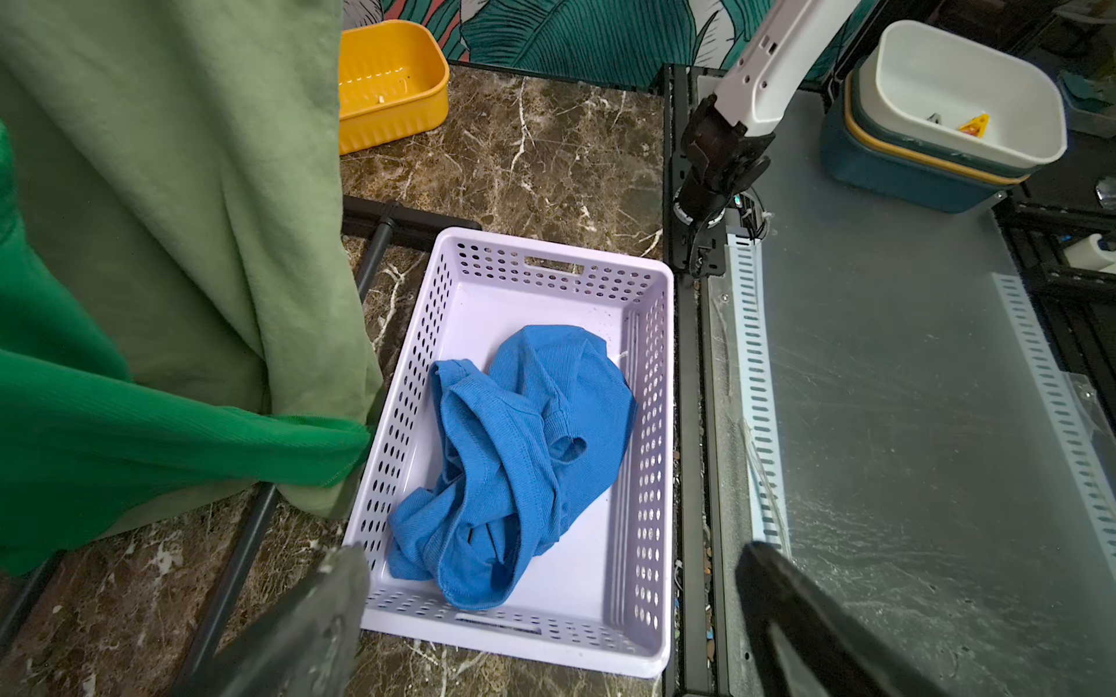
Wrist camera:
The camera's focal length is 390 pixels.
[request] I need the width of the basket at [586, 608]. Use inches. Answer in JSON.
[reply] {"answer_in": 10.1}
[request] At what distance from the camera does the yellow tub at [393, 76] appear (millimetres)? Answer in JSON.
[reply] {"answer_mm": 627}
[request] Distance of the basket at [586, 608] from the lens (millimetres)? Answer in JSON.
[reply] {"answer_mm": 363}
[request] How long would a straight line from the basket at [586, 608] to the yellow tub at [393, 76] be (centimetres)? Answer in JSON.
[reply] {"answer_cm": 73.8}
